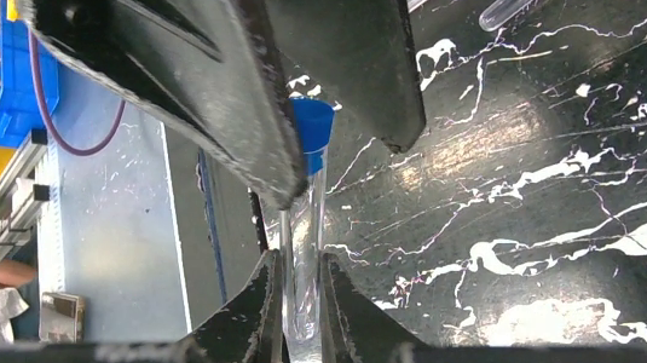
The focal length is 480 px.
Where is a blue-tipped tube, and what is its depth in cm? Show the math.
Pixel: (301, 220)
Edges: (280, 217), (321, 220)
Size in pixels = √((321 − 280)² + (220 − 217)²) = 41 px
Actual size ≈ 1.2 cm
Distance = focal length × actual size / size in pixels = 480 × 1.2 / 41 = 14.0 cm
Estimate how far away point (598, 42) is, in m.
0.24
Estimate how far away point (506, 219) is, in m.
0.26
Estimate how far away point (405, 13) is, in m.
0.13
